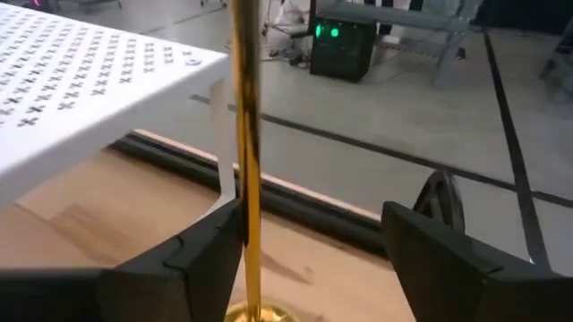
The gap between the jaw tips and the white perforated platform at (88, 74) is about 14.4 cm.
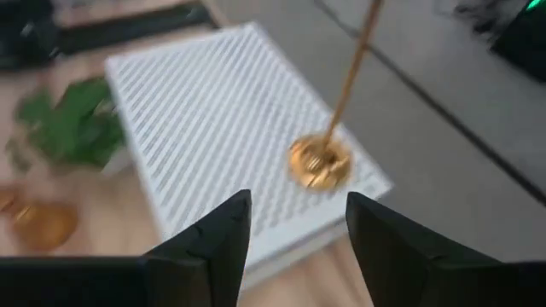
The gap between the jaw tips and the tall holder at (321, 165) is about 17.0 cm.
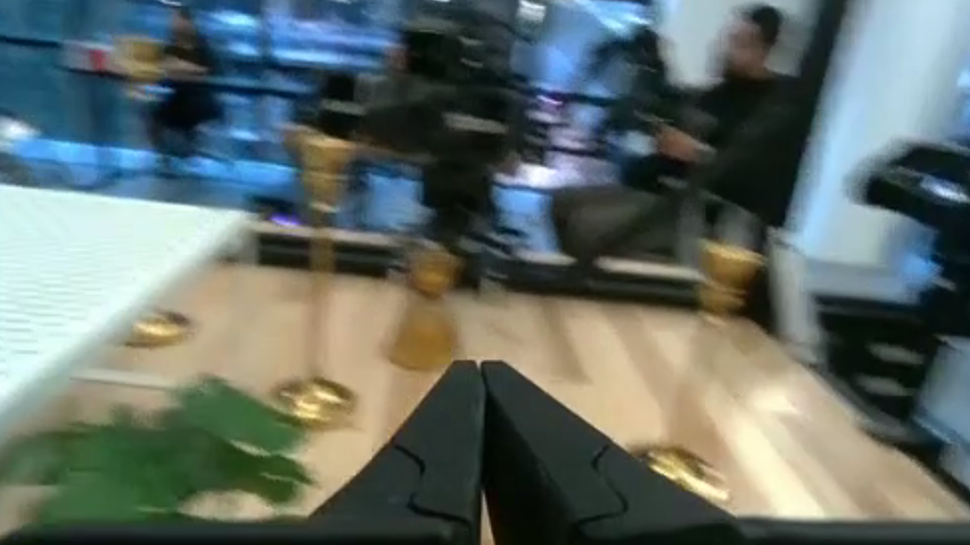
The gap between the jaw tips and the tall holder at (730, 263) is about 32.1 cm.
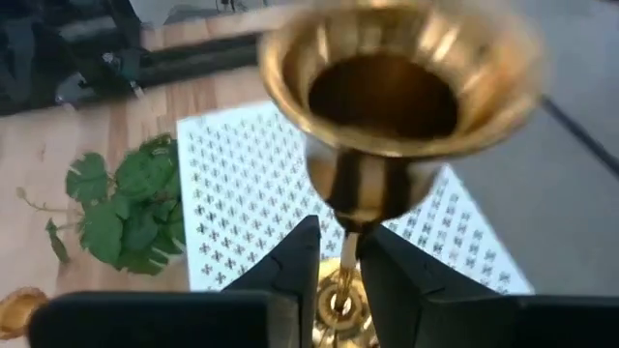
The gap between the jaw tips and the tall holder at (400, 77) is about 5.3 cm.
